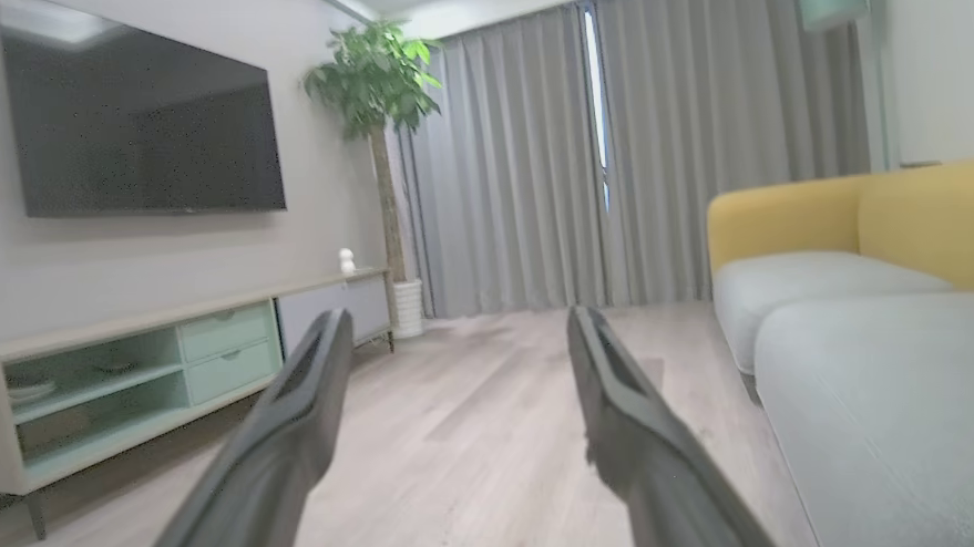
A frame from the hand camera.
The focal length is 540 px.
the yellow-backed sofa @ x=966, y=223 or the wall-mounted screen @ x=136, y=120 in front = yellow-backed sofa
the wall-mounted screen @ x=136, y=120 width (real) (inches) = 28
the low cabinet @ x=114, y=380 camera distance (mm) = 1673
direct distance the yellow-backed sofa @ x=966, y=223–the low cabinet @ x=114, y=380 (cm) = 253
